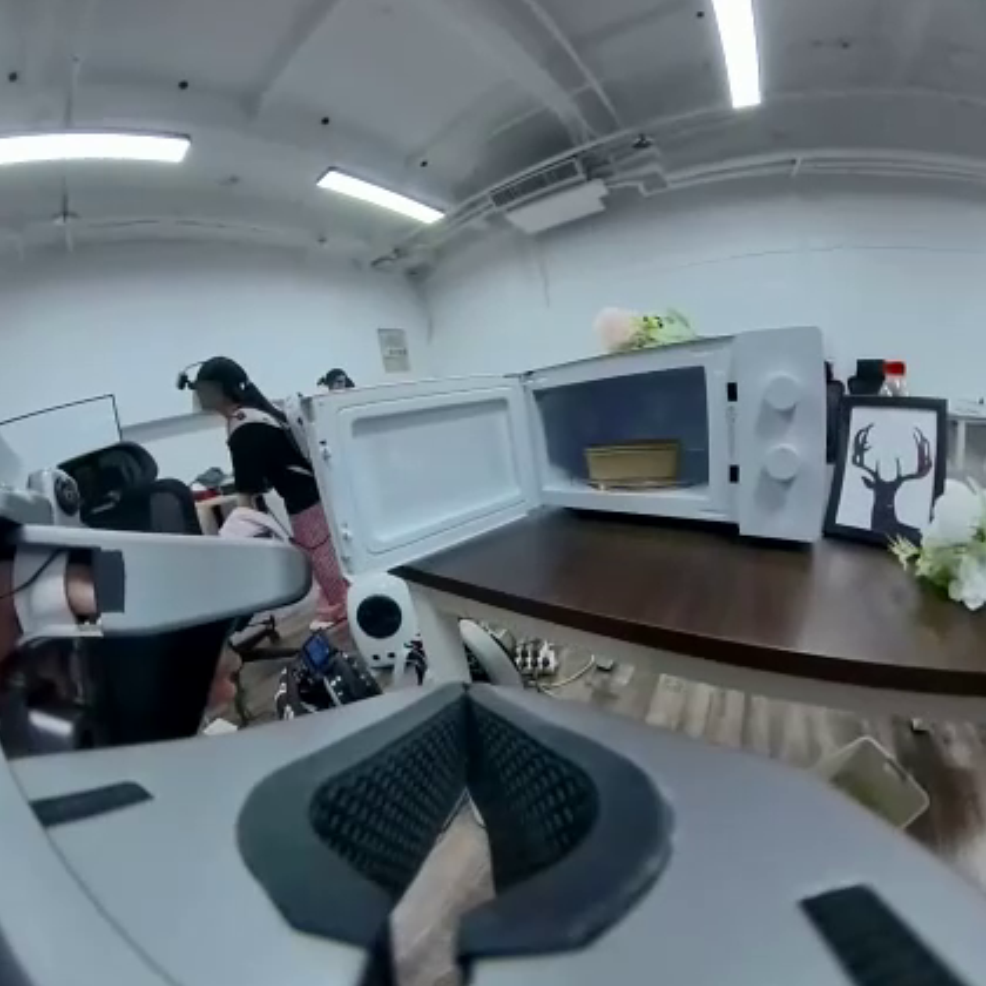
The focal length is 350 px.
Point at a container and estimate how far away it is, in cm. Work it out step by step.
Location: (632, 466)
Edge pixels: (588, 464), (679, 464)
Apparent span = 679 − 588 = 91 px
Real span ≈ 15.3 cm
Distance from the camera = focal length × real span / apparent span = 350 × 15.3 / 91 = 58.8 cm
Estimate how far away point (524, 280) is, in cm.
362.8
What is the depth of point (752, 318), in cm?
243.4
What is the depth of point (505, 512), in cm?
59.0
